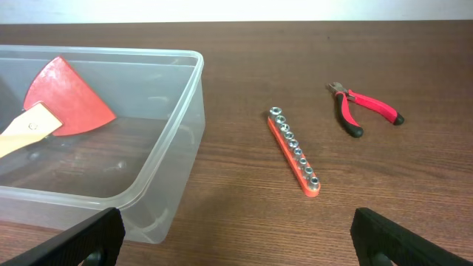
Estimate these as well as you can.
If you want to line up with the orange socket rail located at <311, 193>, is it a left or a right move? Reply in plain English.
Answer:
Should be right.
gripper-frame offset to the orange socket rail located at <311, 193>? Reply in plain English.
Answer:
The gripper should go 76 mm to the right, 84 mm down and 122 mm forward.
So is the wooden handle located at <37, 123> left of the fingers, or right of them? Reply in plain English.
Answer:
Left!
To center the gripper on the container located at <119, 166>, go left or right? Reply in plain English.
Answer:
Left!
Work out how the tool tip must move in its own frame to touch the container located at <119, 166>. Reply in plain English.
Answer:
Using the gripper's own axes, the move from the fingertips to the container located at <119, 166> is 138 mm to the left, 84 mm down and 170 mm forward.
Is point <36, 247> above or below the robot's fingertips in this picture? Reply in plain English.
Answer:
Point <36, 247> appears below the robot's fingertips in the picture.
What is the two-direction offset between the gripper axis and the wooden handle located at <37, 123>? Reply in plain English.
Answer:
To line the gripper up with the wooden handle located at <37, 123> in its own frame, it should move 235 mm to the left and 36 mm down.
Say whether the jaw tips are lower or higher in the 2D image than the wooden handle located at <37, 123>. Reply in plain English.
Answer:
The jaw tips are lower in the 2D image.
